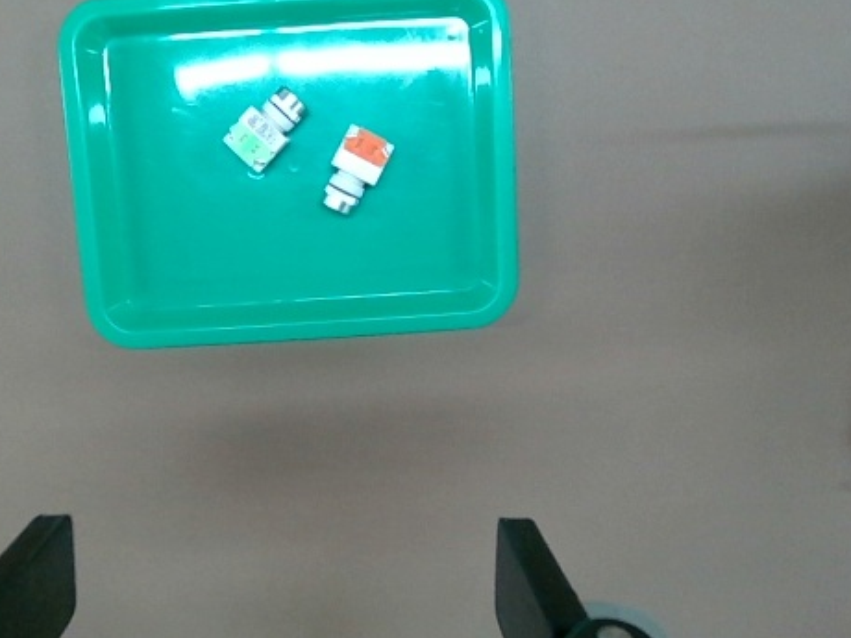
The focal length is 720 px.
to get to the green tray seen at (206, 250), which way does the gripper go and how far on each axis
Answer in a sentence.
Relative to the jaws and in their own frame, the green tray is 9.2 centimetres to the left, 3.6 centimetres up and 41.3 centimetres forward.
